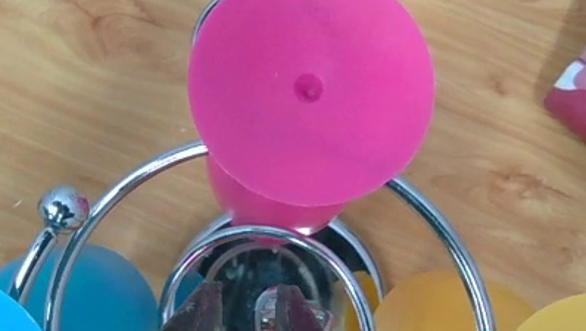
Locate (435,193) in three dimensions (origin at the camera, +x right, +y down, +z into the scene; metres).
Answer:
(0.098, 0.020, 0.442)

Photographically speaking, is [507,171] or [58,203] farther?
[507,171]

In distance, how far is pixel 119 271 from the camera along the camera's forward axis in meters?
0.285

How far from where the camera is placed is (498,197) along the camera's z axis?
0.443m

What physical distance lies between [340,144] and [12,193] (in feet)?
1.041

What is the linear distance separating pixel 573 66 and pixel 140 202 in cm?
30.2

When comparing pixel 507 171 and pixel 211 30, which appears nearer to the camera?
pixel 211 30

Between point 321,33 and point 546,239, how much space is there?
1.004 feet

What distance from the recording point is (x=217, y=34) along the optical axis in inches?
7.75

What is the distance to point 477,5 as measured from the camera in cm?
46.7

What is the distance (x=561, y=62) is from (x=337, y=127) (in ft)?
1.064

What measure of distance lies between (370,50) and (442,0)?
0.290m

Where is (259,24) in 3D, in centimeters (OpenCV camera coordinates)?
(-1.0, -4.3, 19.9)

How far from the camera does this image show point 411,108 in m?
0.199

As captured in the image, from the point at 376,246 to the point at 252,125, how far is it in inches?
10.21

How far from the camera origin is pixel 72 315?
243 millimetres

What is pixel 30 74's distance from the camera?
448 millimetres

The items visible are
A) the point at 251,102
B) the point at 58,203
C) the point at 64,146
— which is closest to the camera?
the point at 58,203

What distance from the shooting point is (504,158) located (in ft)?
1.471

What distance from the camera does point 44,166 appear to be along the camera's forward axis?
17.19 inches

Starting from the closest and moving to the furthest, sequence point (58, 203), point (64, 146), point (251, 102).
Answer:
point (58, 203), point (251, 102), point (64, 146)

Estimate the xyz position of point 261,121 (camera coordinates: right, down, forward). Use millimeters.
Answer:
(-10, -13, 195)

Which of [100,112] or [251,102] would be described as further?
[100,112]
